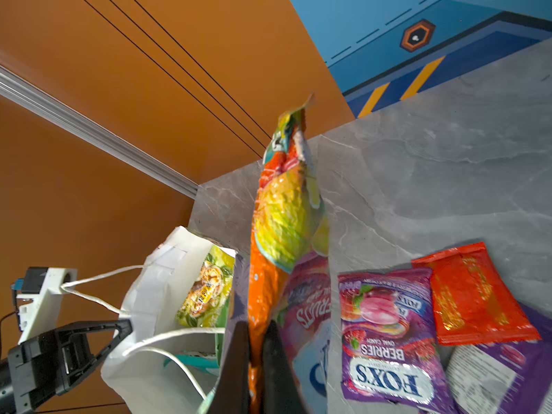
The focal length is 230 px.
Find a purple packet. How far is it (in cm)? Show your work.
Pixel: (391, 363)
Endpoints: (342, 348), (435, 340)
Span in the image = √((435 - 342)² + (348 - 340)²) = 93 px
True span ≈ 11.7 cm
Depth = focal length · true span / span in the image = 230 · 11.7 / 93 = 28.9 cm
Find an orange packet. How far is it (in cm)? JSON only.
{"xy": [478, 314], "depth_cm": 26.7}
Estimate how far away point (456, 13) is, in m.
0.338
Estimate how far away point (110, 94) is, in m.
0.568
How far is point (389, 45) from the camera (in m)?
0.386
